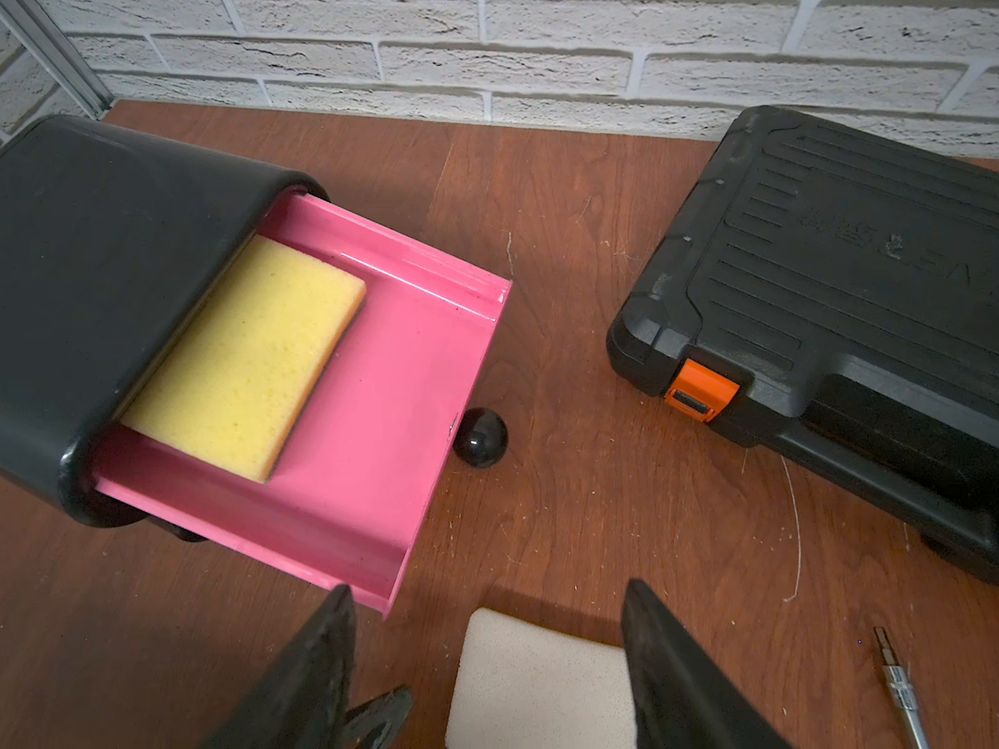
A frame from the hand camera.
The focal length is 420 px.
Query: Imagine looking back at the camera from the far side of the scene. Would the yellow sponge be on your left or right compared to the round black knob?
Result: Right.
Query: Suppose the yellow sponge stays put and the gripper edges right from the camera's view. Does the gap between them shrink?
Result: No.
